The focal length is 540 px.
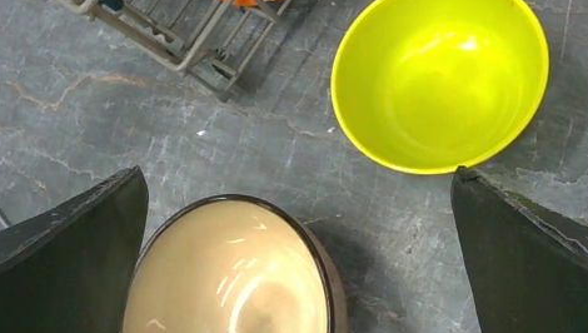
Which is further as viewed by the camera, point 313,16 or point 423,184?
point 313,16

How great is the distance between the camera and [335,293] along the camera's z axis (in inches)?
10.39

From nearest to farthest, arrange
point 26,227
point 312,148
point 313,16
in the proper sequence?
1. point 26,227
2. point 312,148
3. point 313,16

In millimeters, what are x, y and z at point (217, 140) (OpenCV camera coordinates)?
(-56, -19, 397)

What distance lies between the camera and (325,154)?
1.158 ft

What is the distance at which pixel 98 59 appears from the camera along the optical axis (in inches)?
19.01

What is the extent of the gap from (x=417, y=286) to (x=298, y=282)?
6.8cm

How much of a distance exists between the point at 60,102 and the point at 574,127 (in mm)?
419

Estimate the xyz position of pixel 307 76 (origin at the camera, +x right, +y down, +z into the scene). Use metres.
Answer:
(0.009, -0.063, 0.375)

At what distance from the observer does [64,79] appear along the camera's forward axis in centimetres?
49.8

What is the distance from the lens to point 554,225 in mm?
100

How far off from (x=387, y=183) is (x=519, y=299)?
0.224m

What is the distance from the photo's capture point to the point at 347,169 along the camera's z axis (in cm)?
34.3

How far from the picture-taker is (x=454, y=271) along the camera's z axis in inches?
11.75

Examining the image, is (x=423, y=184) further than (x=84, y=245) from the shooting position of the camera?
Yes

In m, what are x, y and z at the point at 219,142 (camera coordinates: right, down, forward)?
(-0.054, -0.018, 0.395)

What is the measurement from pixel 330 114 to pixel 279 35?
3.18 inches

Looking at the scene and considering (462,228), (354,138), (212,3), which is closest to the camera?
(462,228)

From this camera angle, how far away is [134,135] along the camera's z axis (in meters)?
0.437

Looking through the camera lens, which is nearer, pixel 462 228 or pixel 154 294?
pixel 462 228

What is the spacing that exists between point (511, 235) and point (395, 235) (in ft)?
0.695

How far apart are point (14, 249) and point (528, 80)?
0.257 metres

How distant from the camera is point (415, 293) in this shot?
305 millimetres
